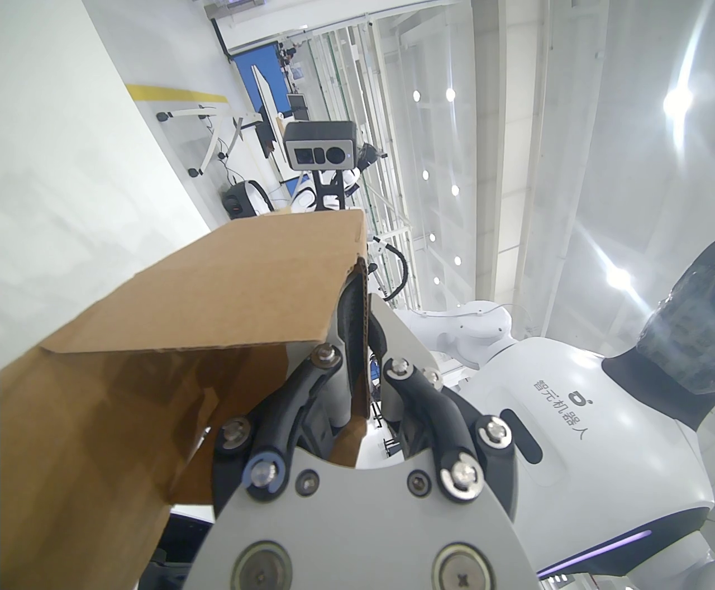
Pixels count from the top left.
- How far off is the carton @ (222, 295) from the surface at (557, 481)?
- About 0.37 m
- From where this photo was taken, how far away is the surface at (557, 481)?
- About 0.27 m
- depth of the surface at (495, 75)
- About 3.81 m
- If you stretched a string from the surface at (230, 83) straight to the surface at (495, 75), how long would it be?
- About 4.01 m
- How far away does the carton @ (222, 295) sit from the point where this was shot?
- About 0.10 m
